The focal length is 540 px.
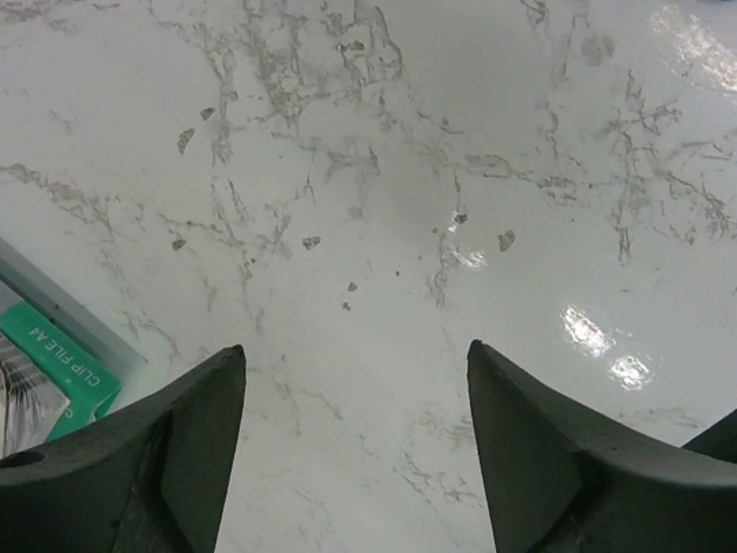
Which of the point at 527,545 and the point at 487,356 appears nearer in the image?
the point at 527,545

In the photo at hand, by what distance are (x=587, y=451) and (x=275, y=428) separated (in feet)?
0.945

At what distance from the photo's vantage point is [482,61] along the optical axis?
0.249 m

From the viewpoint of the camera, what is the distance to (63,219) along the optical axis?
13.31 inches

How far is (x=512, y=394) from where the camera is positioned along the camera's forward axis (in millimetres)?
103

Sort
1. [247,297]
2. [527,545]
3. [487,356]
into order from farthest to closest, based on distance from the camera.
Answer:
1. [247,297]
2. [487,356]
3. [527,545]

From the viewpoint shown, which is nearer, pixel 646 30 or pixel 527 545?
pixel 527 545

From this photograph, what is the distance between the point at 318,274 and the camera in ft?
0.987

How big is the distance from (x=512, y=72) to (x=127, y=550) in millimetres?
240

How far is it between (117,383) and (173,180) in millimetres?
131

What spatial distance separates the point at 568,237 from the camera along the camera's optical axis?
26.0cm

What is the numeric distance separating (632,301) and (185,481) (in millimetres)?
232

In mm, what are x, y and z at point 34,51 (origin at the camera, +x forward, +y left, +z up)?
(310, 196, 132)

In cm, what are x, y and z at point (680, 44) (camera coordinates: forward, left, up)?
(22.7, -13.1, 9.8)

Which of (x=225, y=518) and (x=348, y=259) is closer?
(x=348, y=259)

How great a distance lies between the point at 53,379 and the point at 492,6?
0.316m

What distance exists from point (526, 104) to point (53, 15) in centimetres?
26.6

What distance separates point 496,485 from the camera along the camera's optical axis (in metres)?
0.116

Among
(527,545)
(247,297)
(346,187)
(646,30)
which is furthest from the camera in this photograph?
(247,297)

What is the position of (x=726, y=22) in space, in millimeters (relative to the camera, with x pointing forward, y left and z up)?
(221, -147, 104)

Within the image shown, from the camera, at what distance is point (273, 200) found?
29.6 centimetres

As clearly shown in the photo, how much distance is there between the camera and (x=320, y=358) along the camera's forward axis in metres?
0.316

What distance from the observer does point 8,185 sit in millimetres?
342
